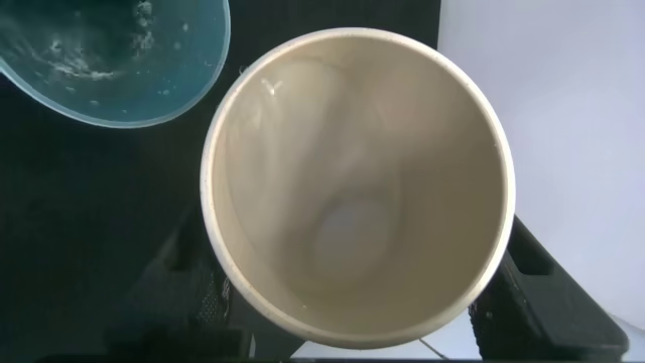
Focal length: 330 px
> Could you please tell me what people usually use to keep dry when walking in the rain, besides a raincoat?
An umbrella
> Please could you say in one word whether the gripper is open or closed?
Open
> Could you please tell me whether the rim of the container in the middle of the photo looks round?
Yes, it looks round.
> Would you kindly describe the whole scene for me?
A cream cup with a round rim fills the middle of the view, seen from above with its inside visible. Part of a translucent teal container is at the top left, over a dark surface. A pale surface is on the right, and dark gripper parts show near the lower edges.
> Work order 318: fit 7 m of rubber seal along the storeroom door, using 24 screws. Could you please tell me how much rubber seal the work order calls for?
7 m
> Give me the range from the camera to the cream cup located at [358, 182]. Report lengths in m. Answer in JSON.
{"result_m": 0.120}
